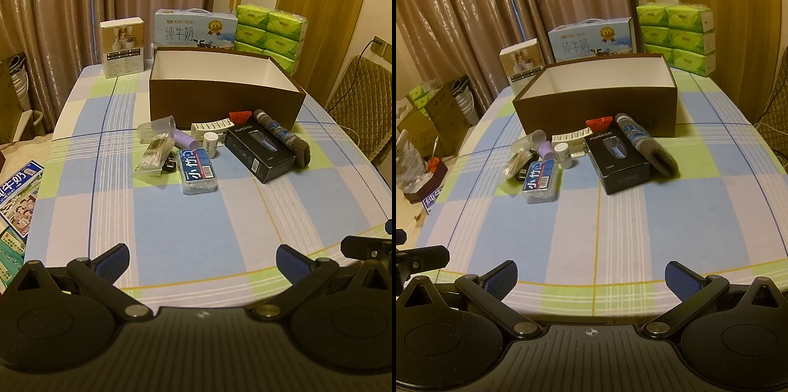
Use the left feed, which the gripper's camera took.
(1) How far do you reckon the spot at pixel (54, 218) is from the checked counter at (178, 229)? In inches, please.
Solution: 7.8
(2) Find the real distance, not the image one, between the spot at pixel (163, 368) and the open brown box at (223, 102). In inches, please.
Solution: 16.9
(3) How far is it from the black shaver box at (259, 153) over to the spot at pixel (368, 159)? In inches, please.
Solution: 29.0
(4) Depth of the black shaver box at (259, 153) from the viewer? In inches, please.
Solution: 14.3
(5) distance from camera to the open brown box at (223, 102)? In inches, please.
Solution: 15.9
(6) Can you tell how far the spot at pixel (54, 218) is from the camera? In inches, please.
Solution: 11.8
(7) So how far is the spot at pixel (105, 79) from the spot at pixel (127, 70)? In inches, please.
Solution: 2.9
(8) Next: the checked counter at (178, 229) or the spot at pixel (368, 159), which is closer to the camera?
Solution: checked counter at (178, 229)
